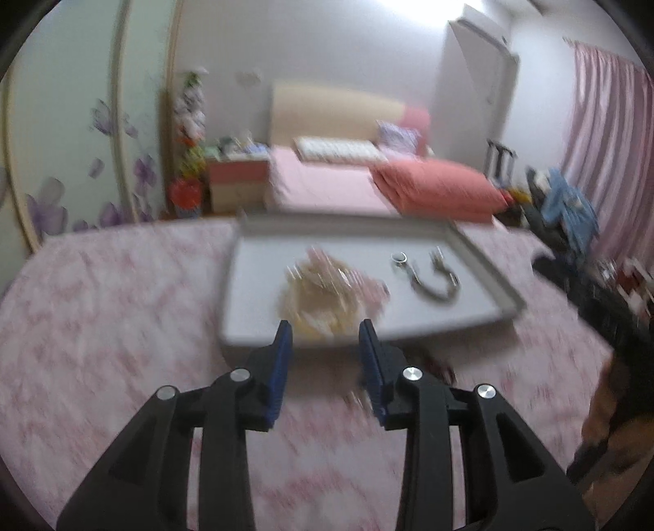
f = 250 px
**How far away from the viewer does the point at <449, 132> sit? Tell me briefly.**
7.2 feet.

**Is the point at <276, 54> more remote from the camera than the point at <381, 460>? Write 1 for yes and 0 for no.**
1

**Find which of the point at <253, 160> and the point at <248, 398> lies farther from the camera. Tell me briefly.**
My answer is the point at <253, 160>.

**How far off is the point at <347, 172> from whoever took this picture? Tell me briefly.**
Depth: 5.3 feet.

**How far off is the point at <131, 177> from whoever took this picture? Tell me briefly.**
Roughly 3.6 feet from the viewpoint.

